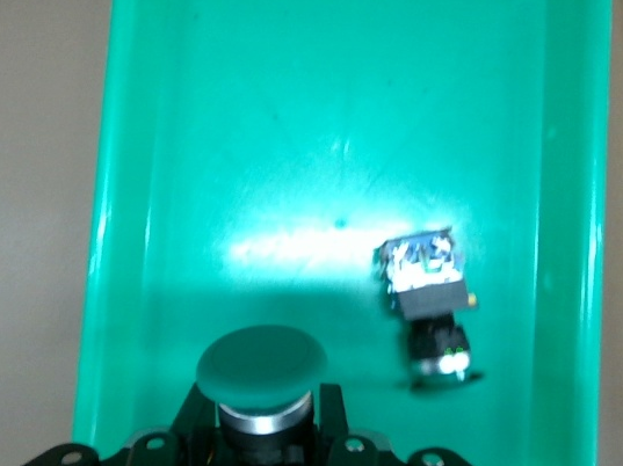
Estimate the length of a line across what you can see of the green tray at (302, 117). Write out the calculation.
Real span ≈ 24.8 cm
Edges: (92, 229), (601, 246)
Span in the image = √((601 - 92)² + (246 - 229)²) = 509 px
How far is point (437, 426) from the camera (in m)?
0.23
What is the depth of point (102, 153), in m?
0.22
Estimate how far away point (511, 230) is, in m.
0.24
